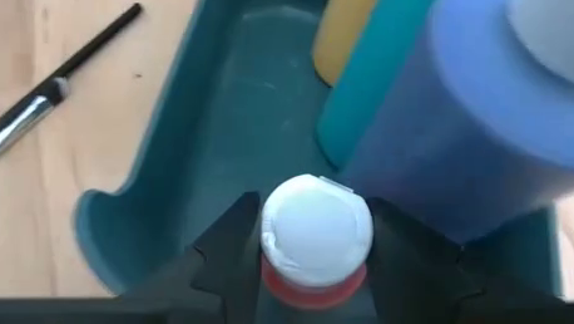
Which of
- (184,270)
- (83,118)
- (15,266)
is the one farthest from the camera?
(83,118)

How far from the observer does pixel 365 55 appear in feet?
0.51

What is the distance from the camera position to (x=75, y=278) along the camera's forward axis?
0.17 meters

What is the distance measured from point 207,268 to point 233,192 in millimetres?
130

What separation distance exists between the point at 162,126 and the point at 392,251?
0.10 m

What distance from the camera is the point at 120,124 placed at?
20.0 cm

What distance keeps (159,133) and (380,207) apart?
94mm

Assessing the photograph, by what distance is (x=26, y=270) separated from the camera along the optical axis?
6.63 inches

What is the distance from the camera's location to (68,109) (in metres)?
0.20

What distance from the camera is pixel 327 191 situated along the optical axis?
0.308ft

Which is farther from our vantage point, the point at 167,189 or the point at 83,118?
the point at 83,118

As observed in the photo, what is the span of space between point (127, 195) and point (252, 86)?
105 mm

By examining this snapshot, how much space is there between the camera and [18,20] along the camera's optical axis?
212mm

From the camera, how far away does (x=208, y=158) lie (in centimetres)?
20.1

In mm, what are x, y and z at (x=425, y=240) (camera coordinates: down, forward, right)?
(15, 78, 26)

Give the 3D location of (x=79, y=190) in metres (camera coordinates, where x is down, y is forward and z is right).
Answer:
(0.013, 0.185, -0.095)

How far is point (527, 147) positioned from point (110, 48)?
0.20 metres

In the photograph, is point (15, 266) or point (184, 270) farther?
point (15, 266)

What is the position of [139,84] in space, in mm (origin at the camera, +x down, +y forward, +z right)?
(-40, 210, -77)

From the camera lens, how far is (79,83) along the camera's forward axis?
204mm

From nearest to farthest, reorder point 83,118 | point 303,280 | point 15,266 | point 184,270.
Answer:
point 184,270, point 303,280, point 15,266, point 83,118

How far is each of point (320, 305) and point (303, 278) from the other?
1.8cm
